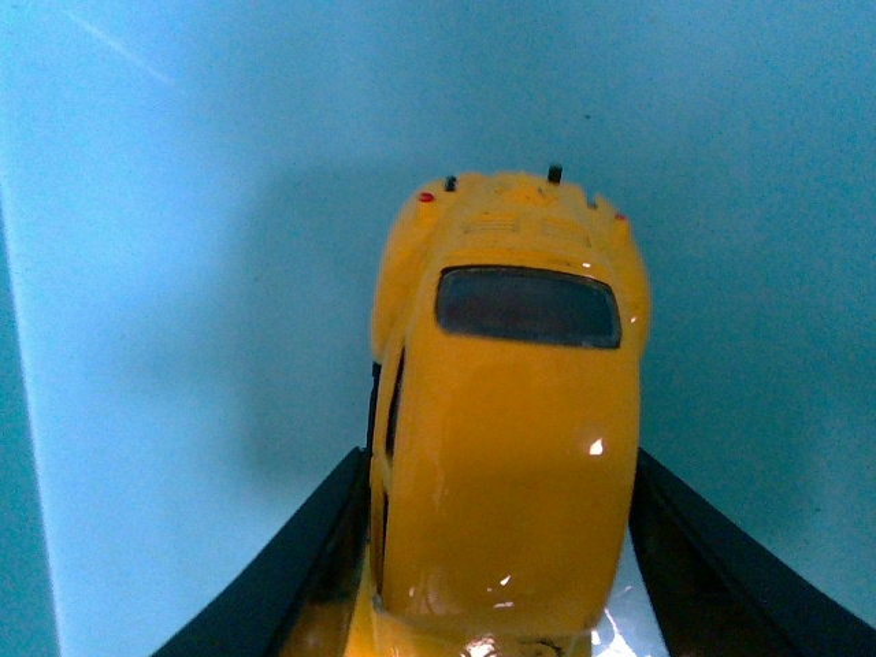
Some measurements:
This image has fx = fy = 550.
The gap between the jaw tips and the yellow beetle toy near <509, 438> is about 1.0 in.
